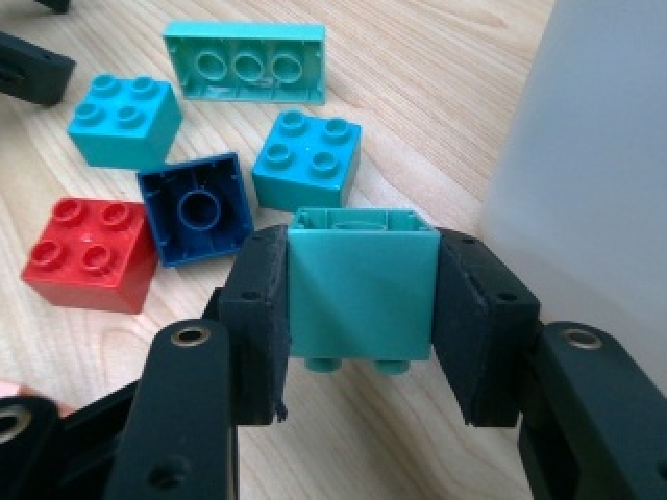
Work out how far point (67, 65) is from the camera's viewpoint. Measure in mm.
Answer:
It's about 187 mm away.
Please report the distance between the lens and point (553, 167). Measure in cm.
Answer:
The camera is 10.0 cm from point (553, 167).
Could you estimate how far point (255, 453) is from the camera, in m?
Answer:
Around 0.124 m.
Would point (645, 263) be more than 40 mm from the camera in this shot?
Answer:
yes
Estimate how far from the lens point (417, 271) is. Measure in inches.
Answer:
Maybe 3.7 in.
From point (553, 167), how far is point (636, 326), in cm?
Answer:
It comes to 3.9 cm.
